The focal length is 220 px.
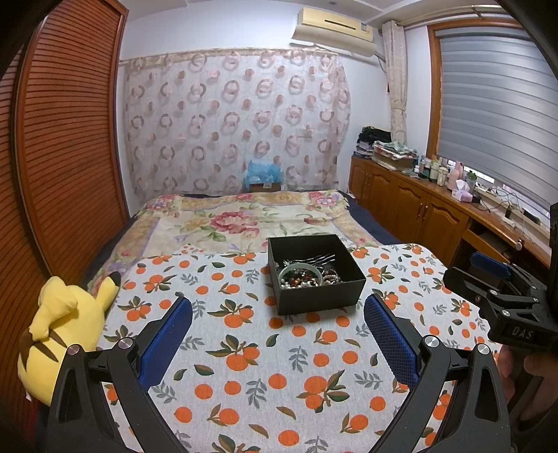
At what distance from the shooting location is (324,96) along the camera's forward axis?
1.809 metres

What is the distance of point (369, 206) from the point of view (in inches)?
80.28

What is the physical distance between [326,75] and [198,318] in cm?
234.3

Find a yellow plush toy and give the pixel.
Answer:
(66,321)

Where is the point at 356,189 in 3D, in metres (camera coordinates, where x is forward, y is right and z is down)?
(2.240, 0.861, -0.537)

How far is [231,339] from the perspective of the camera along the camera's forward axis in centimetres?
26.0

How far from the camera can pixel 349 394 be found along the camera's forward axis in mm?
193

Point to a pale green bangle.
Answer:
(301, 270)

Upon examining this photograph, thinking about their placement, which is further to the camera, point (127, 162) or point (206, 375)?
point (127, 162)

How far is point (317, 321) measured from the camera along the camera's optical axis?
0.293 meters

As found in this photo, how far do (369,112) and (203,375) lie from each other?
102.06 inches

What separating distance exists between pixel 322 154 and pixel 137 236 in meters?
1.884

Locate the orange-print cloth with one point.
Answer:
[265, 366]

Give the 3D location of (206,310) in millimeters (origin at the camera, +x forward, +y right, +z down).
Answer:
(299, -109, 111)

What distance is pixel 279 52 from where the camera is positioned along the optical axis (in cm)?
151.6

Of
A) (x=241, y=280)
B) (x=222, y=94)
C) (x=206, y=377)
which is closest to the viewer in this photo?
(x=206, y=377)

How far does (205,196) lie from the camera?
1.477 m

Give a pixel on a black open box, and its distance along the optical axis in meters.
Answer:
(321, 294), 0.286 meters

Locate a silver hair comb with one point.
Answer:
[314, 260]

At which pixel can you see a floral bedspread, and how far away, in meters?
[244,220], 1.204 meters

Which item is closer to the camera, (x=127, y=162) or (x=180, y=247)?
(x=180, y=247)

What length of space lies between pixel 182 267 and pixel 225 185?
186.8 centimetres

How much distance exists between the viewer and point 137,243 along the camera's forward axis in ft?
2.723
